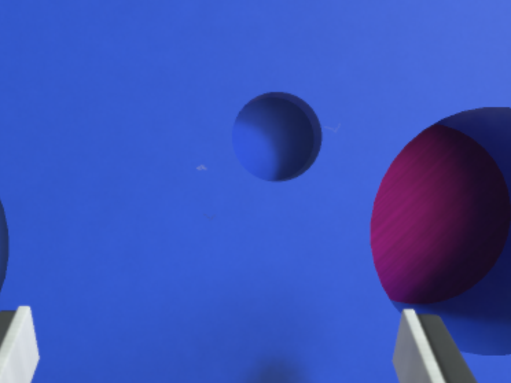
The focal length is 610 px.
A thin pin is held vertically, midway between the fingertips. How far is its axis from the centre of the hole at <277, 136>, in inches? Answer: 1.4 inches
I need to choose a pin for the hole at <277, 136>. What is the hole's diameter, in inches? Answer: 0.7 inches
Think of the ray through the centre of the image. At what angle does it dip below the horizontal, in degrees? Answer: 86°
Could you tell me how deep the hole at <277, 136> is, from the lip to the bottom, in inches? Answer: 0.4 inches
